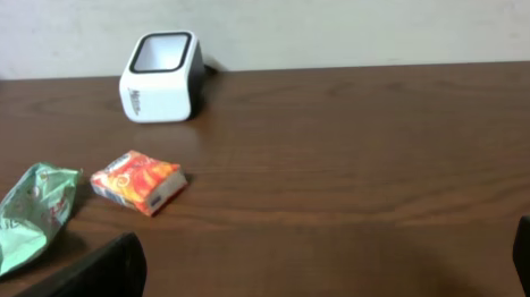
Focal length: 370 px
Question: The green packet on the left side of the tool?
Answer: yes

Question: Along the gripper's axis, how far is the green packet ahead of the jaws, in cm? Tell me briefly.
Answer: 16.4 centimetres more.

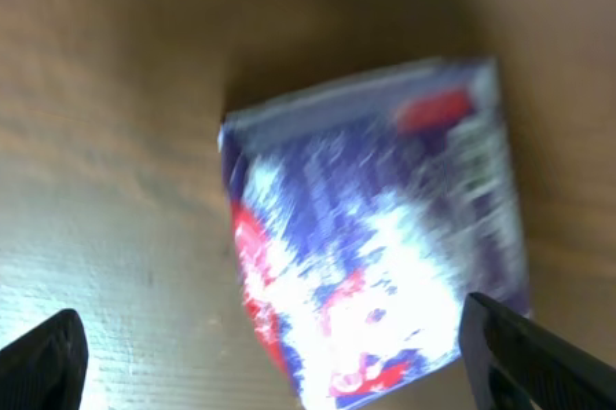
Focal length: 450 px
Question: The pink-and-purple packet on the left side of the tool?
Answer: no

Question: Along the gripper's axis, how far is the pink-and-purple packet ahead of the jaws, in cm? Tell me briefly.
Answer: 9.1 centimetres more.

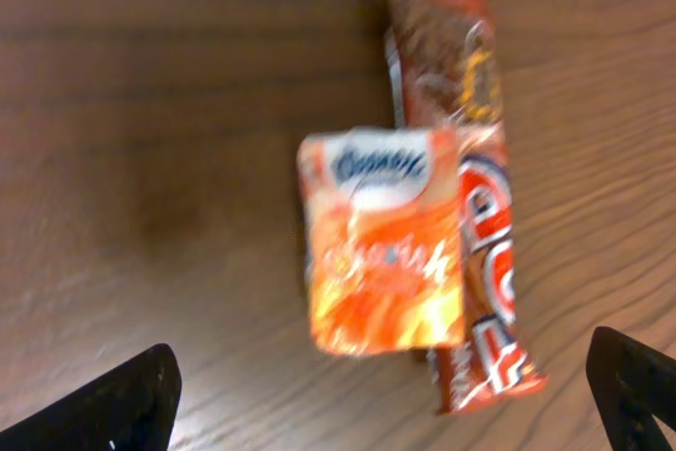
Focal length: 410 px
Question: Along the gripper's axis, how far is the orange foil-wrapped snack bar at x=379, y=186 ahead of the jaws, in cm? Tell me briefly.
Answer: 4.8 centimetres more.

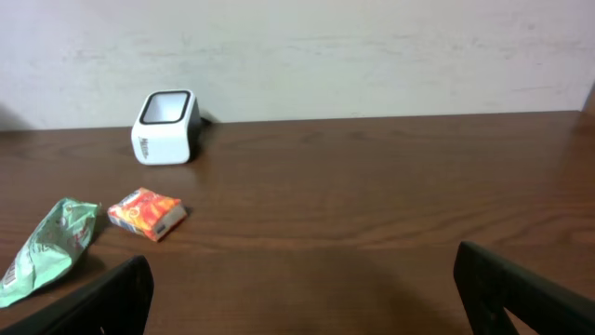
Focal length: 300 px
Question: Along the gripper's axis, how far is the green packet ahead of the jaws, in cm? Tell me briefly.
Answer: 16.3 centimetres more.

